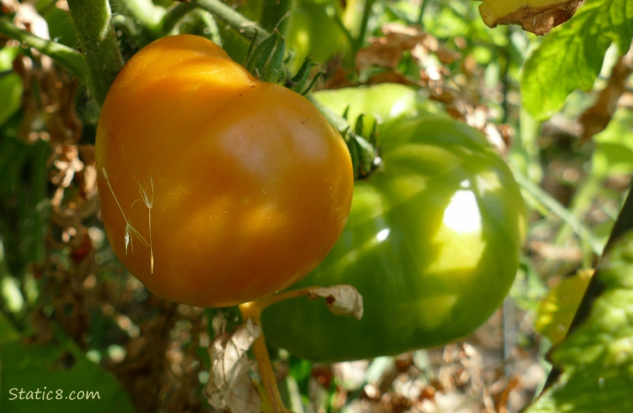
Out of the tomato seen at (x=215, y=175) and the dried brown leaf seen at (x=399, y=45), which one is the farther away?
That's the dried brown leaf.
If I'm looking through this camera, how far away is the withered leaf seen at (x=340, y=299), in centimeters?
Estimated at 28.0 centimeters.
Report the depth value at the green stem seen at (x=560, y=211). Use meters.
It's about 0.462 meters away.
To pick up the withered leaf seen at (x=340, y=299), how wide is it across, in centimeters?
Around 1.0 centimeters, I'd say.
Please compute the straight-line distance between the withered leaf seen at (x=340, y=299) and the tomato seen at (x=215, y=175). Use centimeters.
6.5 centimeters or so.
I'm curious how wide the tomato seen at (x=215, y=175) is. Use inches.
Roughly 2.9 inches.
